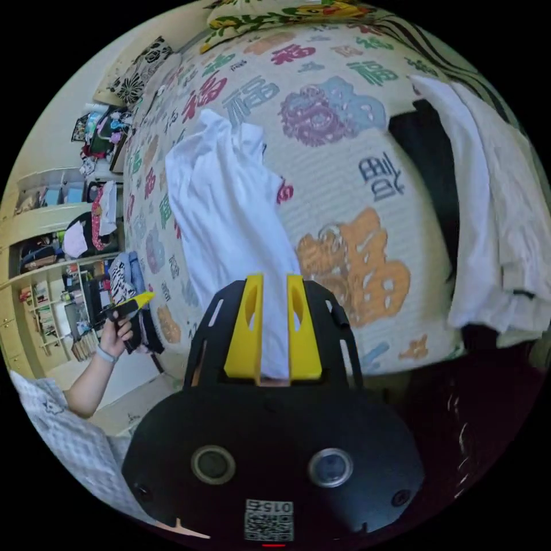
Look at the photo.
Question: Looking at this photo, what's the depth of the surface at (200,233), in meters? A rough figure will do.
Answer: roughly 0.31 meters

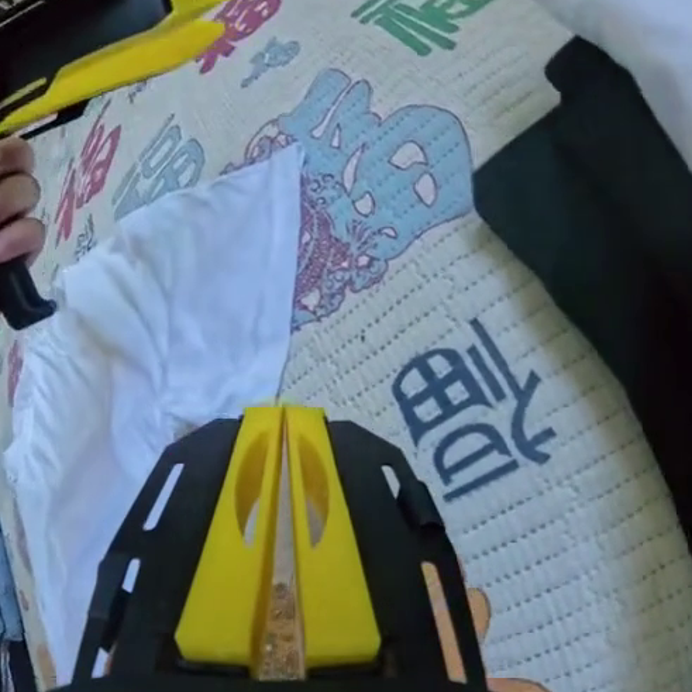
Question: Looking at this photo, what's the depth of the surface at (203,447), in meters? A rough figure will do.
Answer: roughly 0.09 meters

